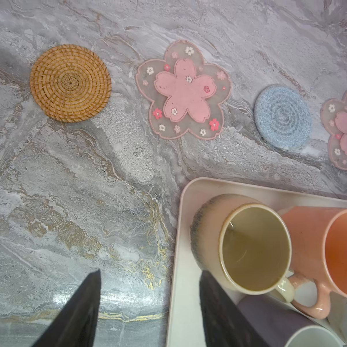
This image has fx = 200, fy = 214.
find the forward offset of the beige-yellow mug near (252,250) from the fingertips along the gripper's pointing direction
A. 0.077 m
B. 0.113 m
B.

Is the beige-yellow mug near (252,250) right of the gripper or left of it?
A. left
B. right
B.

